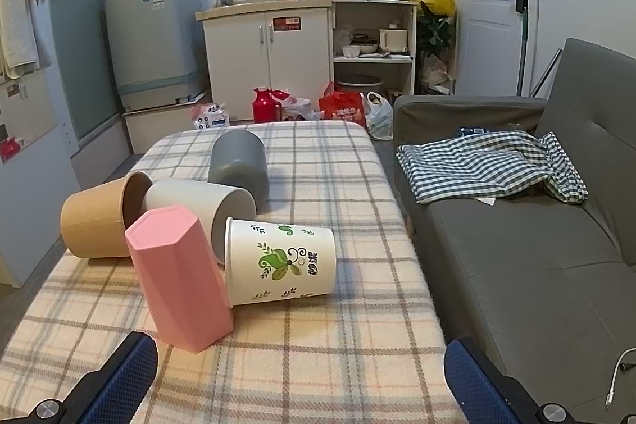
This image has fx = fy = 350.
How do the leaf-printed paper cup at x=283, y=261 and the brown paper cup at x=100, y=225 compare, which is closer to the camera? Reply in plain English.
Of the leaf-printed paper cup at x=283, y=261 and the brown paper cup at x=100, y=225, the one in front from the camera's view is the leaf-printed paper cup.
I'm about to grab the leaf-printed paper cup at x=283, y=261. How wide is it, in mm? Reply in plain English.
The real width of the leaf-printed paper cup at x=283, y=261 is roughly 56 millimetres.
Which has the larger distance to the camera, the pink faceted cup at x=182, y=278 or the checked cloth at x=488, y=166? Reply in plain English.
Of the pair the pink faceted cup at x=182, y=278 and the checked cloth at x=488, y=166, the one farther out is the checked cloth.
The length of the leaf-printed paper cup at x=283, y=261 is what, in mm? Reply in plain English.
The longest side of the leaf-printed paper cup at x=283, y=261 is approximately 81 millimetres.
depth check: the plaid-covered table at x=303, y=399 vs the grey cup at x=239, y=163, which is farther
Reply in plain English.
Of the plaid-covered table at x=303, y=399 and the grey cup at x=239, y=163, the more remote from the camera is the grey cup.
